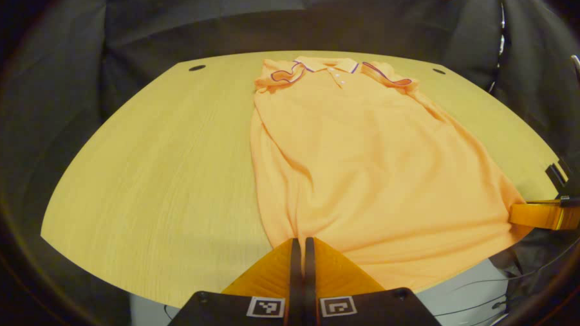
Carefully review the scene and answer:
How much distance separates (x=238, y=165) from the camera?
23.1 cm

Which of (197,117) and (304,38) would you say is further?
(304,38)

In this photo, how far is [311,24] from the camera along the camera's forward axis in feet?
1.88

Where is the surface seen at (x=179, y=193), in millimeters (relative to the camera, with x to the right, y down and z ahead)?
(-121, 39, 200)

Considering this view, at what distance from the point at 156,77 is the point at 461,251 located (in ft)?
3.64

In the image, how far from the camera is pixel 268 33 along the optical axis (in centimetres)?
60.2

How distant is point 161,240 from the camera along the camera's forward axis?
0.16 m

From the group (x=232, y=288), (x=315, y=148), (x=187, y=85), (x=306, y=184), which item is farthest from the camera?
(x=187, y=85)

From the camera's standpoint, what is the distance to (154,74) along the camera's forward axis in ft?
2.29

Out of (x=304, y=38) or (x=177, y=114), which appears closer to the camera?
(x=177, y=114)

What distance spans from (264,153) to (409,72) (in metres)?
0.58

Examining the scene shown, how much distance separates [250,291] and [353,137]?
23.3 centimetres

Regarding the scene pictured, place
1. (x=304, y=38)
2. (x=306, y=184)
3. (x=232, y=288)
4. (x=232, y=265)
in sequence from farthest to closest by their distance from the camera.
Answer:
(x=304, y=38) > (x=306, y=184) > (x=232, y=265) > (x=232, y=288)

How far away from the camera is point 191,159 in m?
0.24

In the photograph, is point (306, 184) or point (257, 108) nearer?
point (306, 184)

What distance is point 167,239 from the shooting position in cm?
15.9

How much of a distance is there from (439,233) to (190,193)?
0.850ft

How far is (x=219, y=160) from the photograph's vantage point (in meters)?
0.24

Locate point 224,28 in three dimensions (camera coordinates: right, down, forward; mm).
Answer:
(-251, -555, 578)

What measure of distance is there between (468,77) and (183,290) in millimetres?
1211

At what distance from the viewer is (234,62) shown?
0.57 m

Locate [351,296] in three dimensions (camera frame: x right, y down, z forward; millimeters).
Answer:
(25, 66, 68)

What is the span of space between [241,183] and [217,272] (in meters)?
0.11
